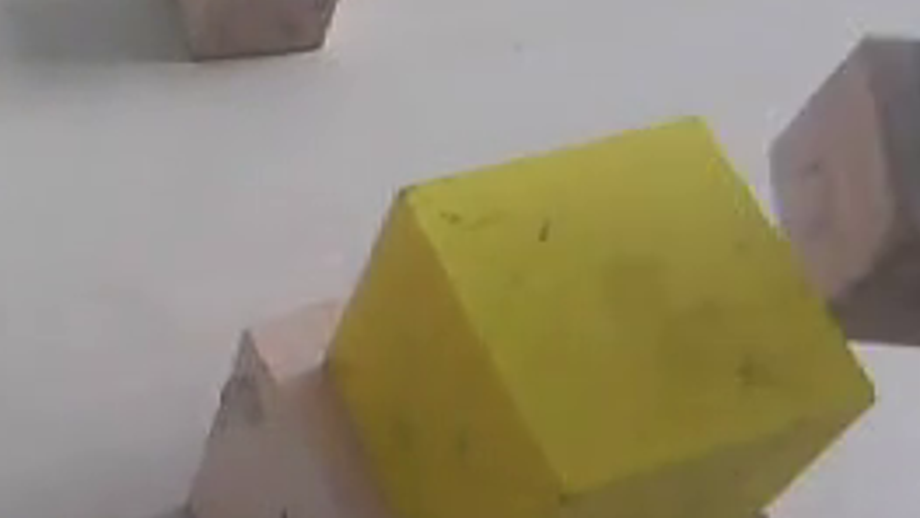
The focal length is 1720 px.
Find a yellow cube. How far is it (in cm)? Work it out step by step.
Location: (592, 358)
Endpoints: (371, 460), (793, 255)
Size in pixels = √((793 - 371)² + (460 - 255)²) = 469 px
Real size ≈ 8.1 cm
Distance = focal length × real size / size in pixels = 1720 × 8.1 / 469 = 29.7 cm
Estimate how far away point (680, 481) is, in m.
0.27
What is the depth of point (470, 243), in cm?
27.9
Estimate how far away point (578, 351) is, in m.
0.27
